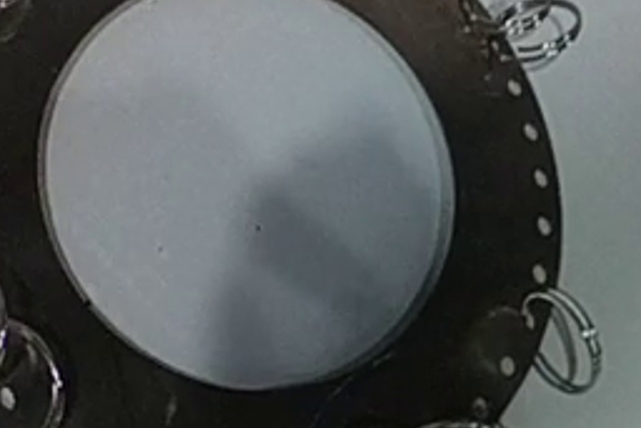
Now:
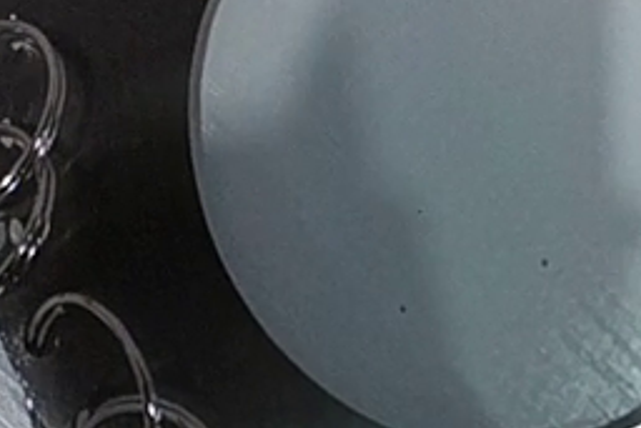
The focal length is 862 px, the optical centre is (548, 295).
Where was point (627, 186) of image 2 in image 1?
[326, 212]
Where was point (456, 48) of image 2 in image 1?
[210, 121]
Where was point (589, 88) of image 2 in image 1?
[300, 148]
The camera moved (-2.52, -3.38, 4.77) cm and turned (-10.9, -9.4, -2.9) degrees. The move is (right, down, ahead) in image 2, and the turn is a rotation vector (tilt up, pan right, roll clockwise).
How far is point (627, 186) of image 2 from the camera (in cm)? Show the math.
In image 1: (326, 212)
Lens distortion: small
Corrected for the turn = (326, 212) rotated by (10.9, 9.4, 2.9) degrees = (475, 38)
Disparity in x = 475 - 627 = -152 px
Pixels from centre = 475 - 548 = -73 px
Depth = (focal length · move right - pixels from centre · move ahead) / disparity = (862 · (-2.52) - (-73) · 4.77) / (-152) = (-2172.24 - (-348.21)) / (-152) = -1824.03 / (-152) = 12.0 cm
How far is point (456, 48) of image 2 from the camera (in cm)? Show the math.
In image 1: (210, 121)
Lens distortion: too large to triangulate
Depth ≈ 10.3 cm
